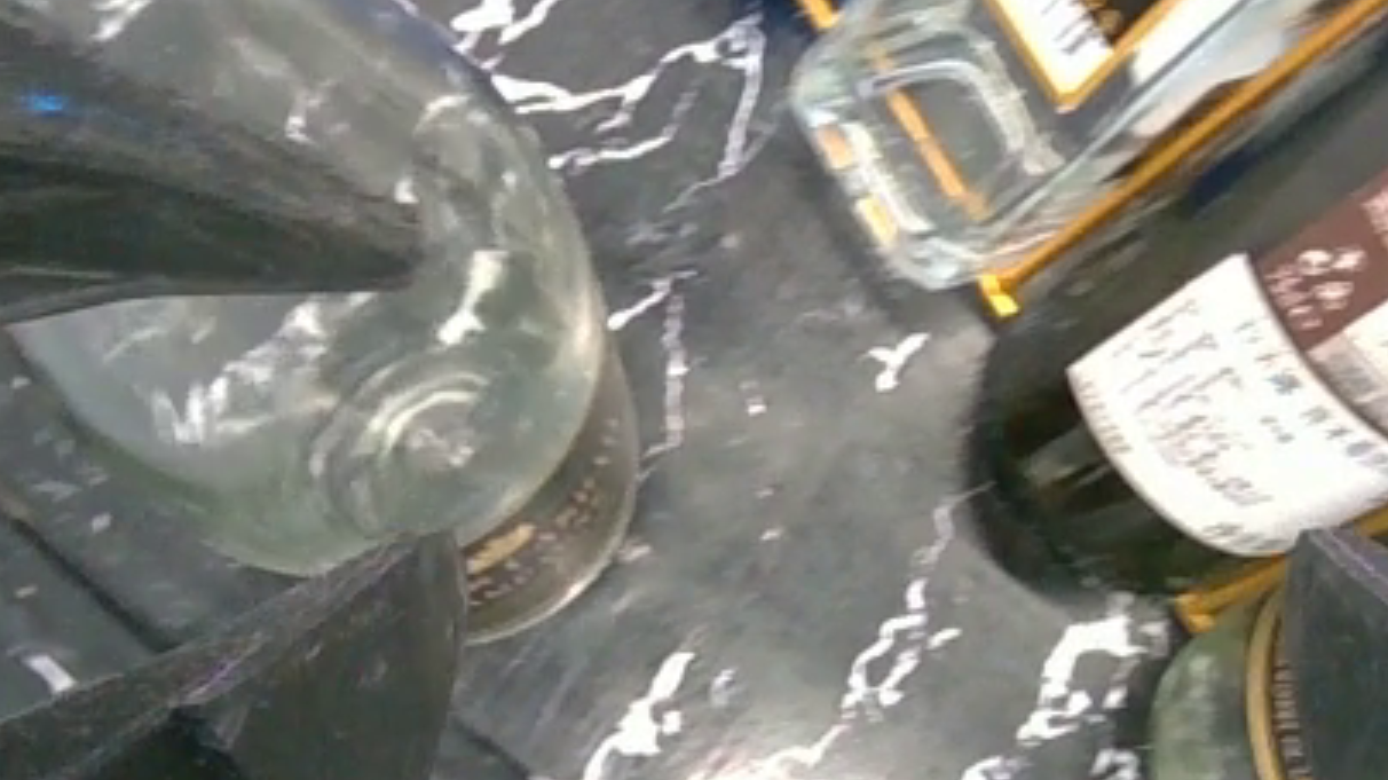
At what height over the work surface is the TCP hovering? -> 0.207 m
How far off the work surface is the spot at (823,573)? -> 0.000 m
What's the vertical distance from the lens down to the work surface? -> 0.357 m
